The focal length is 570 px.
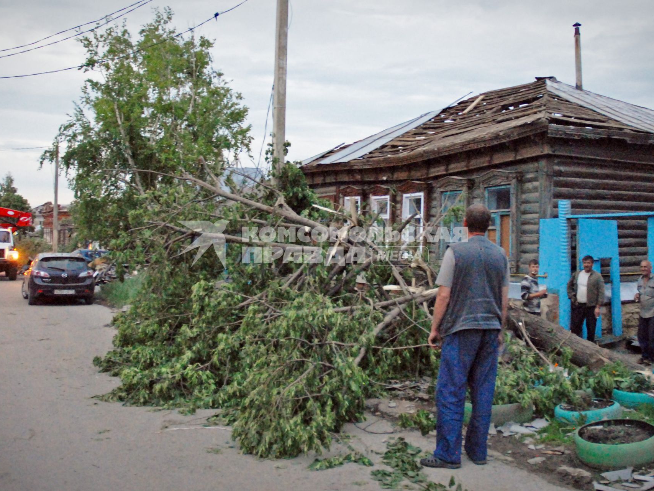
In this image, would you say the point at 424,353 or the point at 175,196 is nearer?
the point at 424,353

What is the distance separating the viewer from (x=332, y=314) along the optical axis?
541 cm

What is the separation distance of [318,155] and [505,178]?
9.27 m

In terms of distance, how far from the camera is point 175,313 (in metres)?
7.24

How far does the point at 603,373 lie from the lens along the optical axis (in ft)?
18.7

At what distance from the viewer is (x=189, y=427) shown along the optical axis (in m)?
5.28

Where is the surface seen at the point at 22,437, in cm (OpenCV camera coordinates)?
(-263, 165, 493)

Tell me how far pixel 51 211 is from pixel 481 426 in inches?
2694

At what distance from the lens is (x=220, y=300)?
6488 millimetres

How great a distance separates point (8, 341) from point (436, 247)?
29.8 ft

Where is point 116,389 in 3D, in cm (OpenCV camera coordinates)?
(-234, 159, 636)

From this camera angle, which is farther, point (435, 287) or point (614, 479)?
point (435, 287)

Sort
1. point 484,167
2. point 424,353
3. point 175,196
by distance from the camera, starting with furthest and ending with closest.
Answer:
point 484,167 → point 175,196 → point 424,353

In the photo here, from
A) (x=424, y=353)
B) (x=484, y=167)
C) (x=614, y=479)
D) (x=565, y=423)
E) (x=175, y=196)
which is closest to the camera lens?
(x=614, y=479)

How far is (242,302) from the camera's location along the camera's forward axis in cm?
675

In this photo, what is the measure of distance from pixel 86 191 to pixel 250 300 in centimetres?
1873

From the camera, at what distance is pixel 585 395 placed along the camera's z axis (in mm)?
5471

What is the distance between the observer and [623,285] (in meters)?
11.2

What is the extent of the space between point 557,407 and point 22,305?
14767mm

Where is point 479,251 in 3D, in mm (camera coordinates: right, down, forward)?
(1138, 42, 4313)

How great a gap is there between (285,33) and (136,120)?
1403 cm

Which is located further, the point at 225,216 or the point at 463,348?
the point at 225,216

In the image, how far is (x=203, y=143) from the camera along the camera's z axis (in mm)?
21578
